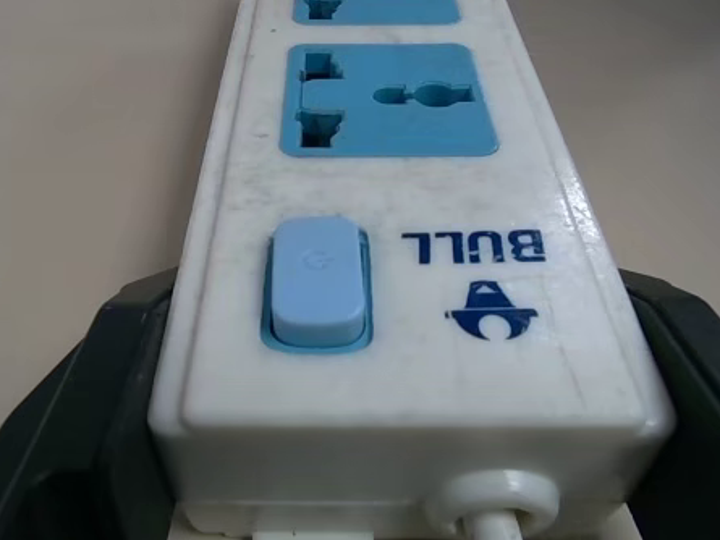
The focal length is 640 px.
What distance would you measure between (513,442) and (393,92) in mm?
61

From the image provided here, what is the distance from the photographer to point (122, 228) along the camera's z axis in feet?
0.40

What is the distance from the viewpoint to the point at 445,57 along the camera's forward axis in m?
0.11

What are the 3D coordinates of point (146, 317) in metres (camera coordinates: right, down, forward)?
(-0.026, 0.006, 0.075)

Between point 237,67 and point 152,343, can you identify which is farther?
point 237,67

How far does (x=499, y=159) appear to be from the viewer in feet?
0.30

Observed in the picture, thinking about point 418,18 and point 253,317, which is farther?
point 418,18

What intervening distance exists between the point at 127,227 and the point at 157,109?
4.3 centimetres

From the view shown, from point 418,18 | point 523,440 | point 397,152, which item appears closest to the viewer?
point 523,440

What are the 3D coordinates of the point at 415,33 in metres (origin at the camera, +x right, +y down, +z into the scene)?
(0.010, -0.044, 0.117)

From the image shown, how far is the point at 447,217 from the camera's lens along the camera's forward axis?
84mm

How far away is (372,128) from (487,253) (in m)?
0.03

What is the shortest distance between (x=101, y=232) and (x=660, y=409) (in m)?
0.10

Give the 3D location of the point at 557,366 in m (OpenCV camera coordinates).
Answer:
(0.021, 0.010, 0.071)

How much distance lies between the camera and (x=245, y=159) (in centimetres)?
9.0

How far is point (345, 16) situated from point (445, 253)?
6.0 cm

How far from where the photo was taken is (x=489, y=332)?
0.07 meters

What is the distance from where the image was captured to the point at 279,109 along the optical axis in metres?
0.10

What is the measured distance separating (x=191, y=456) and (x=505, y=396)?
0.109 feet

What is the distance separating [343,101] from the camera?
10.0 cm

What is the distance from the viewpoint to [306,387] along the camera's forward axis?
0.220 feet

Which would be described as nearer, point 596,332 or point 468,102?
point 596,332

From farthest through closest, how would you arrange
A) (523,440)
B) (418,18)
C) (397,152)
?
1. (418,18)
2. (397,152)
3. (523,440)
